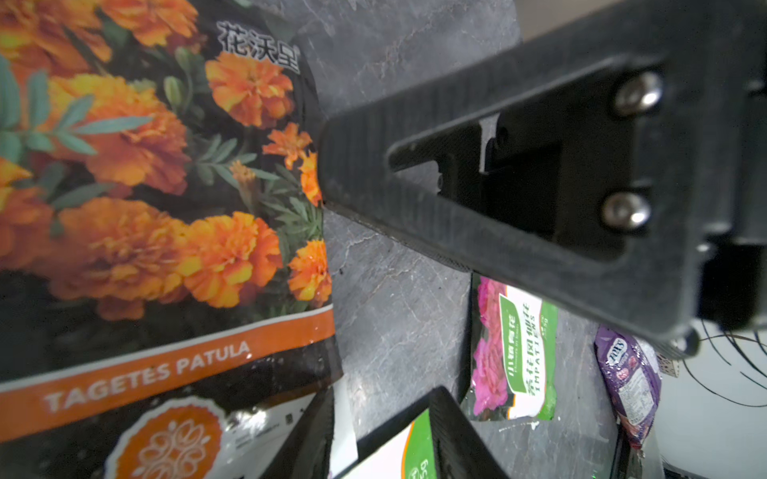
Suppose a sound pulse were emitted from the camera. Which would it hit sooner, the green packet at (512, 391) or the purple pouch at (627, 360)? The green packet
To centre the green packet at (512, 391) by extending the frame, which side should I extend, left or right? Right
The purple pouch at (627, 360) never gets reached by a sideways scan starting at the image centre if the scan goes which way, left or right? Left
Gripper shoves the purple pouch at (627, 360) sideways, camera view: which way does it go, left or right? Right
